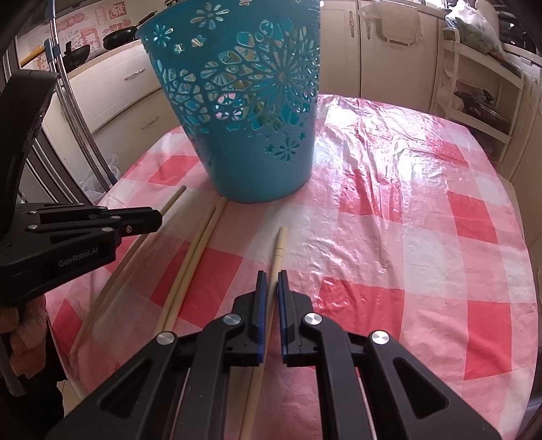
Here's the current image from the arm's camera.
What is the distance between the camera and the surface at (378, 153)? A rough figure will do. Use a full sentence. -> From where the picture was taken, the surface at (378, 153) is about 20 cm away.
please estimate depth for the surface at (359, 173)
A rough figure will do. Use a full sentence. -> The camera sees the surface at (359, 173) at a depth of 19 cm.
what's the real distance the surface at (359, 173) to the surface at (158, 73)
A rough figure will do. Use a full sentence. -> In the real scene, the surface at (359, 173) and the surface at (158, 73) are separated by 19 cm, point to point.
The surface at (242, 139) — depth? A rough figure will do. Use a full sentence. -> The distance from the camera to the surface at (242, 139) is 13 cm.
